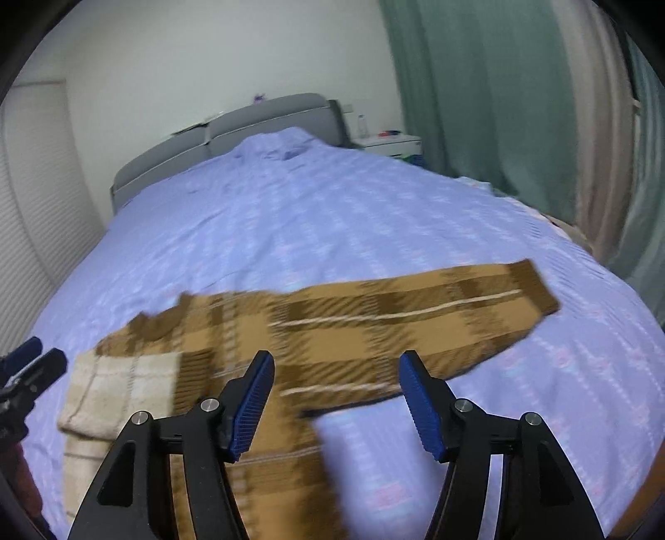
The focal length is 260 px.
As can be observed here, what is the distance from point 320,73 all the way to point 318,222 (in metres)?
1.84

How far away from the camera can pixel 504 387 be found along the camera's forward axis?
0.18 meters

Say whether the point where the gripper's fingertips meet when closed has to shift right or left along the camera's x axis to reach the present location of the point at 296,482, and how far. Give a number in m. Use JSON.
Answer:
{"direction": "left", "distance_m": 0.030}

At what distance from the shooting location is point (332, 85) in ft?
5.05

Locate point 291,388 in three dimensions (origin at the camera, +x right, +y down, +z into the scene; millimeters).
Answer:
(-37, 86, 207)

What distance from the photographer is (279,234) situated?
42.8cm

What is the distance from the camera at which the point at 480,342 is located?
0.21 m

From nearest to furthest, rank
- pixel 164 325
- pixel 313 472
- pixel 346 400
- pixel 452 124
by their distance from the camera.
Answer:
1. pixel 313 472
2. pixel 346 400
3. pixel 164 325
4. pixel 452 124

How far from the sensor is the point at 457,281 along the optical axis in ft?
0.88

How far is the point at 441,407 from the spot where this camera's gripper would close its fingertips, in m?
0.07

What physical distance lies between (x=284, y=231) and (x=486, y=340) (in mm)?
355

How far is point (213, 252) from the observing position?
1.417ft

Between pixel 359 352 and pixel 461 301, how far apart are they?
120mm

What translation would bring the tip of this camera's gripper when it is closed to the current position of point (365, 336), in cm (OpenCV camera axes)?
(2.7, 0.9, 10.7)

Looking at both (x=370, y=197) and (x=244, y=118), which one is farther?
(x=244, y=118)

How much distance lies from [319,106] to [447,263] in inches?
68.15

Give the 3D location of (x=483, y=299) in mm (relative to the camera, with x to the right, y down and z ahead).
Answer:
(158, 12, 243)

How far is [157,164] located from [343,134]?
1.35 m

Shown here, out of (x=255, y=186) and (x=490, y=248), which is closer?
(x=490, y=248)

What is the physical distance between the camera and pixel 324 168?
76.1 centimetres

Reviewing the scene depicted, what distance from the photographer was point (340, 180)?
620 mm

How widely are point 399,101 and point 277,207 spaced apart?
1.91m

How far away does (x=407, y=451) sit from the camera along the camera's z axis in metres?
0.16

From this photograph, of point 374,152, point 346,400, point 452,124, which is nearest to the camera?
point 346,400

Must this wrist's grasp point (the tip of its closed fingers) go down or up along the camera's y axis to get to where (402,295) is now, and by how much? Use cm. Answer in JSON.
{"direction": "up", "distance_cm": 2.8}

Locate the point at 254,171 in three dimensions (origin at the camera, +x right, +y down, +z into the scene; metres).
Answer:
(-0.329, -0.476, 0.935)
